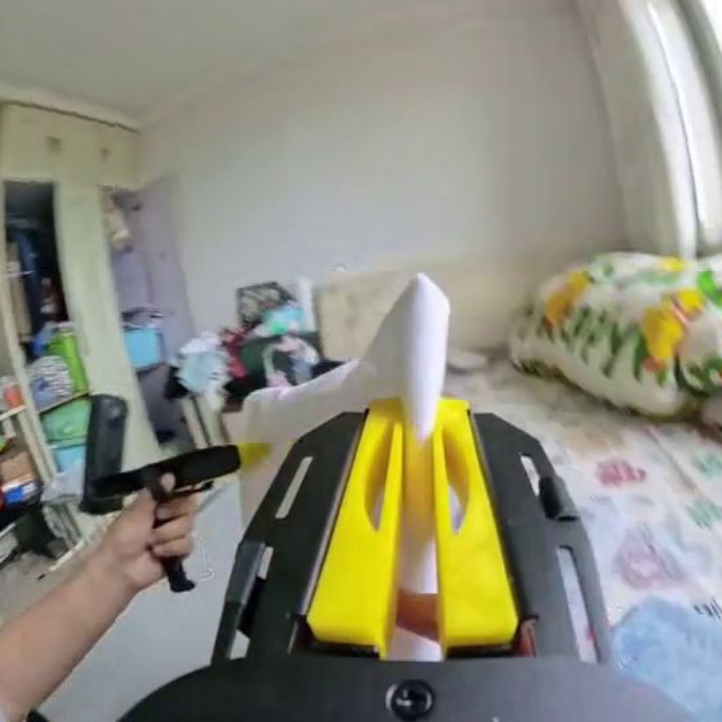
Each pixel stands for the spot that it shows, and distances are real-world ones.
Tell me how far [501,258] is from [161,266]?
2598 millimetres

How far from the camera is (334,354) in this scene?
2.56 metres

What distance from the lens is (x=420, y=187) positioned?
86.42 inches

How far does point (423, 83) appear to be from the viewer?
6.631 ft

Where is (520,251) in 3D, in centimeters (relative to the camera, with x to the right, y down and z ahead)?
(92.7, -67.5, 207.0)

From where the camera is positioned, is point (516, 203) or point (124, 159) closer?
point (516, 203)

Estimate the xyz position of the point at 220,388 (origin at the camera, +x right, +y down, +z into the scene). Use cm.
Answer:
(-95.8, 16.8, 248.2)

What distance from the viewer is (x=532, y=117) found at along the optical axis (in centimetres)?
184.6

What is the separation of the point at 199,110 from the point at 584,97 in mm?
2724

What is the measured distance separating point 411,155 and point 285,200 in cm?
90.3

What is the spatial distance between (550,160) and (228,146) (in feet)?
7.24

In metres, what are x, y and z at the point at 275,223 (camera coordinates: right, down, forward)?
(-0.611, -0.968, 2.563)

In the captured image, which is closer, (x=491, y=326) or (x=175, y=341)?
(x=491, y=326)

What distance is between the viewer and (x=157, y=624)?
617 millimetres

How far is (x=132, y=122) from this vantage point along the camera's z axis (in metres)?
2.67

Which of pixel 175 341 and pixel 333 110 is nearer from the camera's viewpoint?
pixel 333 110

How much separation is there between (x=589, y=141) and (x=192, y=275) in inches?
114.59

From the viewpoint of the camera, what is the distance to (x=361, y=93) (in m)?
2.16

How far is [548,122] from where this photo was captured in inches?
71.53

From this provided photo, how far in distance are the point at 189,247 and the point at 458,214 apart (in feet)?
6.65

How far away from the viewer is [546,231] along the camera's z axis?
197.9 centimetres
